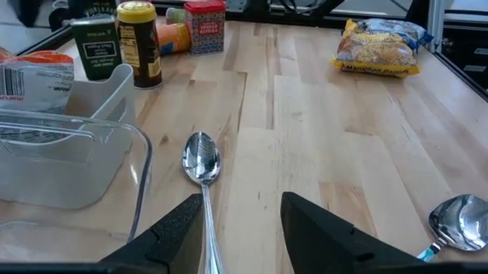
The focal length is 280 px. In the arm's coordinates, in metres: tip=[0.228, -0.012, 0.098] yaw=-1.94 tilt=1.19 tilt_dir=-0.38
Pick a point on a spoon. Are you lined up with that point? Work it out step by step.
Spoon: at (458, 218)
Spot straight below the gripper: below the image
Gap right in the image ≈ 0.192 m
Gap up in the image ≈ 0.068 m
Image right, in the arm's axes = (cos(yaw), sin(yaw)) = (cos(-1.94), sin(-1.94)) = (-0.361, -0.933)
Image up, in the arm's axes = (-sin(yaw), cos(yaw)) = (0.933, -0.361)
Move = gap right × image right + gap up × image up = 0.192 × (-0.361, -0.933) + 0.068 × (0.933, -0.361) = (-0.006, -0.204) m
New position = tip + move = (0.228, -0.012) + (-0.006, -0.204) = (0.222, -0.216) m
Distance to move = √((-0.006)² + (-0.204)²) = 0.204 m
Lined up (within 0.02 m)? 0.204 ≥ 0.02, so no
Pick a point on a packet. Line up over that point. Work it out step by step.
Packet: at (371, 54)
Spot straight below the gripper: below the image
Gap right in the image ≈ 0.237 m
Gap up in the image ≈ 0.371 m
Image right, in the arm's axes = (cos(yaw), sin(yaw)) = (cos(-1.94), sin(-1.94)) = (-0.361, -0.933)
Image up, in the arm's axes = (-sin(yaw), cos(yaw)) = (0.933, -0.361)
Move = gap right × image right + gap up × image up = 0.237 × (-0.361, -0.933) + 0.371 × (0.933, -0.361) = (0.261, -0.355) m
New position = tip + move = (0.228, -0.012) + (0.261, -0.355) = (0.489, -0.367) m
Distance to move = √(0.261² + (-0.355)²) = 0.441 m
Lined up before moving (within 0.02 m)? 0.441 ≥ 0.02, so no
